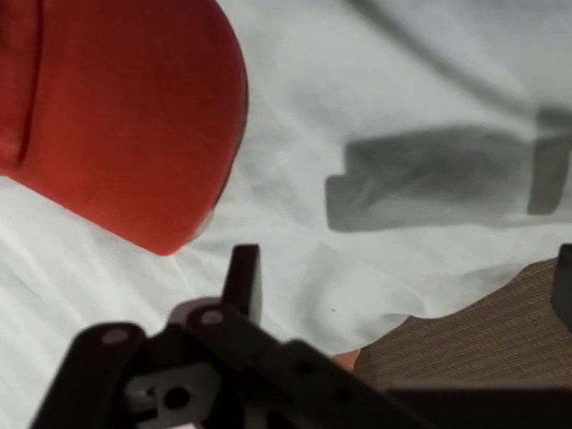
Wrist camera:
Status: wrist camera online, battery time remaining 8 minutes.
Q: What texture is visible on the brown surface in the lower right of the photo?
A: The brown surface shows a fine, ribbed or woven texture.
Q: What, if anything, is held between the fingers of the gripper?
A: Nothing that can be seen.
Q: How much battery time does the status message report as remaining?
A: The status message reports 8 minutes of battery time remaining.
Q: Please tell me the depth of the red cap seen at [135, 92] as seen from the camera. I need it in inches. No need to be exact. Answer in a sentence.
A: It's about 8 inches away.
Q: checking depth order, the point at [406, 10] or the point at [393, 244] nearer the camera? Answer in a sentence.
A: Pretty sure it's the point at [406, 10].
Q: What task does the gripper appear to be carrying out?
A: The gripper appears to be positioned above a cloth-covered surface, possibly to pick up or arrange an item there.
